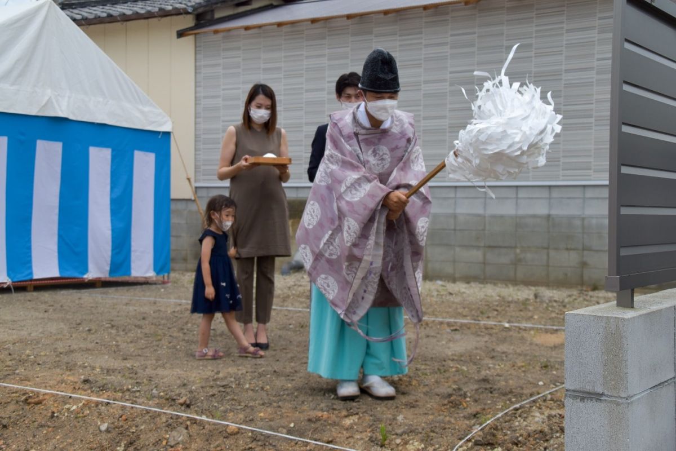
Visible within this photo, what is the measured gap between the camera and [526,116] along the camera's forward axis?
263 cm

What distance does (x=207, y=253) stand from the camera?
163 inches

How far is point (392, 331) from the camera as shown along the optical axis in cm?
356

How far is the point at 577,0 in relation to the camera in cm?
737

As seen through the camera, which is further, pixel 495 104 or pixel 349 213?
pixel 349 213

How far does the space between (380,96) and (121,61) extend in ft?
24.6

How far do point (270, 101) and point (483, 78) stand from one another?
389cm

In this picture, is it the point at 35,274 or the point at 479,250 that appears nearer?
the point at 35,274

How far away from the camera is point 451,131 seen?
7941 millimetres

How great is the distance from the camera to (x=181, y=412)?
3150 mm

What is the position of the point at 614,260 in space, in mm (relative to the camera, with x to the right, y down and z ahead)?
(920, 117, 2326)

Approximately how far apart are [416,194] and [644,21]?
1316 millimetres

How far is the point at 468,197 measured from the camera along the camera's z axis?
7.98 m

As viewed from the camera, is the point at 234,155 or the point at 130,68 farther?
the point at 130,68

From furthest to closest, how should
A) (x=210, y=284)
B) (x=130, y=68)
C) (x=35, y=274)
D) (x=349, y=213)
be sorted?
(x=130, y=68), (x=35, y=274), (x=210, y=284), (x=349, y=213)

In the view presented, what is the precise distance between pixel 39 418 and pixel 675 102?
2932 millimetres

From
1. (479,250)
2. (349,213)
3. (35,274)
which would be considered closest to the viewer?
(349,213)

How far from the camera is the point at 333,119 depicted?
11.4ft

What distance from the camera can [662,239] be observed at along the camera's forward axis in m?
2.64

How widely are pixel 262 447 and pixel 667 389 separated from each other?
1.55m

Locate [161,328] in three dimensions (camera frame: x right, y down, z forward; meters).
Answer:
(-1.31, 0.77, 5.21)

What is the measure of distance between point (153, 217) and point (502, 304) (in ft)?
12.6

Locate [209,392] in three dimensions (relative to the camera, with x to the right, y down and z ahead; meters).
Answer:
(-0.64, 0.83, 3.49)
